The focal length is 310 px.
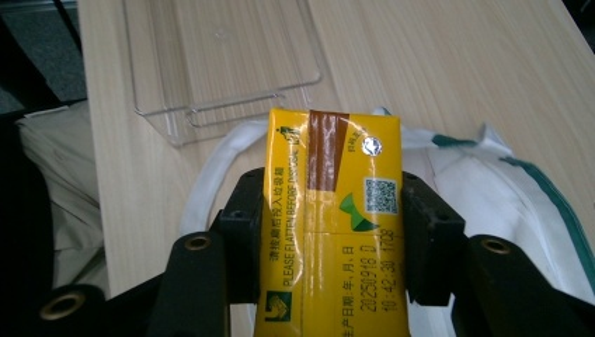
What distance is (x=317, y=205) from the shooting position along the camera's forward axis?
0.232ft

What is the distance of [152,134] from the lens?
31.2cm

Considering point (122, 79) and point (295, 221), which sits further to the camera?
point (122, 79)

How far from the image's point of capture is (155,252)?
280 mm

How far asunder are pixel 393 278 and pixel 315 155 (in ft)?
0.110

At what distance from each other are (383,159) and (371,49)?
32.5 cm

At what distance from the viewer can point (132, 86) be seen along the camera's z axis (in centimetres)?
32.5

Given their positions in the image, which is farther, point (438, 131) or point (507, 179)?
point (438, 131)

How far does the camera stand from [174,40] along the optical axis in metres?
0.346

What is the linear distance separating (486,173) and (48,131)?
506 mm

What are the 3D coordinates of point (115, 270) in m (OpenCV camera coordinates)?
(-0.164, 0.092, 0.273)

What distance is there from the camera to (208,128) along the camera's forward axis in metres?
0.317

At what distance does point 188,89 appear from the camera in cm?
32.9

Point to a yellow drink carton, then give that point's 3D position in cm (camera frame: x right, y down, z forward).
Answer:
[330,216], at (0.8, 1.1, 7.0)

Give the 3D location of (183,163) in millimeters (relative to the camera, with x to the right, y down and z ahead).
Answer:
(-114, -5, 305)

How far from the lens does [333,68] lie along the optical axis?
0.350 metres

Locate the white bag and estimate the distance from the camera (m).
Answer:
[491, 190], 0.274 m

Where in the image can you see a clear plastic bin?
(225, 63)

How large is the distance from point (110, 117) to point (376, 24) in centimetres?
32.1

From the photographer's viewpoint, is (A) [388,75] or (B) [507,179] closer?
(B) [507,179]
